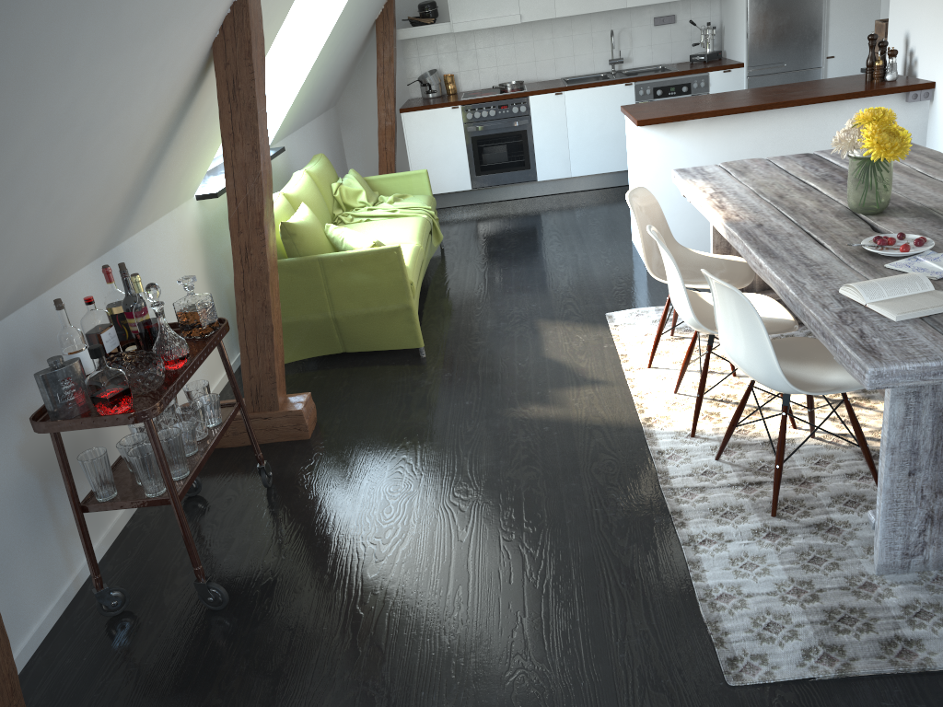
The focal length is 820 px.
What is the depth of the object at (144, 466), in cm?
252.5
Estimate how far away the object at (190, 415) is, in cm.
284.9
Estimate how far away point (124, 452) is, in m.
2.558
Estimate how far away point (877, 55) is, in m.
4.896
